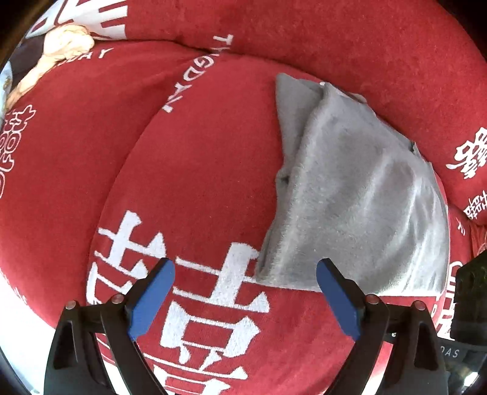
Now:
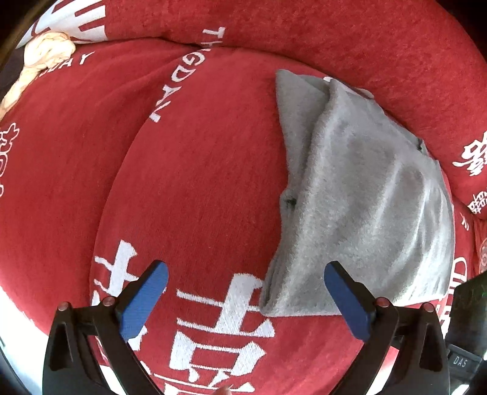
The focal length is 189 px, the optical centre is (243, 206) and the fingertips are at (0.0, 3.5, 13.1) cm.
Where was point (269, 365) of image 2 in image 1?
[263, 346]
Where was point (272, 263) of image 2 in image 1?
[268, 233]
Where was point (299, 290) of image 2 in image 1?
[292, 260]
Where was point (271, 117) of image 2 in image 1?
[271, 113]
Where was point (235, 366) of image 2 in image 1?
[228, 345]
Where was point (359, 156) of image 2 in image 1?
[349, 147]
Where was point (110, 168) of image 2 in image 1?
[123, 149]
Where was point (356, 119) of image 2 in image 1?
[348, 117]
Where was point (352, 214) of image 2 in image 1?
[342, 193]
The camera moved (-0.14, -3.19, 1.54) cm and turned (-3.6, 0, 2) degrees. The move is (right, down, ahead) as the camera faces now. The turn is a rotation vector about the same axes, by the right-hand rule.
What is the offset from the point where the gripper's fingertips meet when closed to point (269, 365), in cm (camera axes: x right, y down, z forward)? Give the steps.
Same point in image 1: (263, 346)
Lens distortion: too large to triangulate
Depth ≈ 13.1 cm
Right of the camera ≈ 2.5 cm
Down from the camera ≈ 15.2 cm
From the fingertips = (right, down, depth) - fingertips = (2.5, 15.2, 13.1) - (0.0, 3.5, 13.1) = (2.5, 11.7, 0.0) cm
Would closing now pinch that exact spot? no
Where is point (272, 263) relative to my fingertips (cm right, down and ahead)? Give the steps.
Same point in image 1: (268, 233)
Lens distortion: small
Corrected for the turn = (268, 233) rotated by (3.6, 0, -2) degrees = (269, 220)
Parallax in y = 220 - 263 = -43 px
Pixels from centre = 220 - 206 = 14 px
Depth = (focal length · move down - pixels from centre · move ahead) / parallax = (189 · (-3.19) - 14 · 1.54) / (-43) = (-602.91 - 21.56) / (-43) = -624.47 / (-43) = 14.5 cm
Right of the camera ≈ 2.4 cm
Down from the camera ≈ 4.6 cm
From the fingertips = (right, down, depth) - fingertips = (2.4, 4.6, 14.5) - (0.0, 3.5, 13.1) = (2.4, 1.1, 1.4) cm
Would closing now pinch that exact spot? maybe
